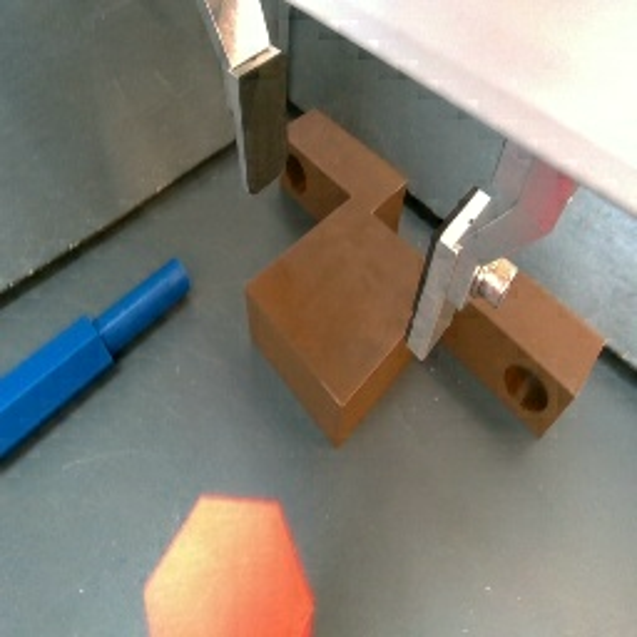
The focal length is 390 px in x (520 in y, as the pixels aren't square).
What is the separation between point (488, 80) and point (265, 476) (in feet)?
0.441

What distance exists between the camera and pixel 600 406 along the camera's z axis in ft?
0.601

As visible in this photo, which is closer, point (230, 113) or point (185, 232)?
point (185, 232)

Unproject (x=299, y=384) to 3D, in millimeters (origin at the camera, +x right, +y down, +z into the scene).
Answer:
(-5, 20, 169)

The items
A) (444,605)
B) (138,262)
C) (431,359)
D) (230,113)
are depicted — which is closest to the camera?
(444,605)

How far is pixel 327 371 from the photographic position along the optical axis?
15.2cm

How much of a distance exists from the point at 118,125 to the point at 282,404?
0.155 meters

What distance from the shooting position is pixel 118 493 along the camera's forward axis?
15.7 centimetres

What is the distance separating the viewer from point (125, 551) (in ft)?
0.482

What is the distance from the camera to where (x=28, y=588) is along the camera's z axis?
14.0 cm

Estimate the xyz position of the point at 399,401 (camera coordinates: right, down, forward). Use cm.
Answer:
(4.1, 2.8, 18.1)

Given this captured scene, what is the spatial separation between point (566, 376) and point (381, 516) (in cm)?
8.5

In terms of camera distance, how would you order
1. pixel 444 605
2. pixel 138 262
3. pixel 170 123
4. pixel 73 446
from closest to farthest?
pixel 444 605 < pixel 73 446 < pixel 138 262 < pixel 170 123

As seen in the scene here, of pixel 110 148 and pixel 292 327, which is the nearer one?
pixel 292 327

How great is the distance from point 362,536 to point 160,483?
83 mm

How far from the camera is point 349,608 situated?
5.53 inches

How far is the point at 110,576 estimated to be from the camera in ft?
0.469

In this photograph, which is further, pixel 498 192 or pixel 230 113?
pixel 230 113

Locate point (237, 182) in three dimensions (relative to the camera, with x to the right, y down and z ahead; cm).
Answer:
(-4.8, -6.7, 25.2)

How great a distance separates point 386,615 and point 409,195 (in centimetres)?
18.3

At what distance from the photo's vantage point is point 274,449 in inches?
6.63

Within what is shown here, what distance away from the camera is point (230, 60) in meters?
0.143

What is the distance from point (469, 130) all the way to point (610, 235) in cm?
8.3
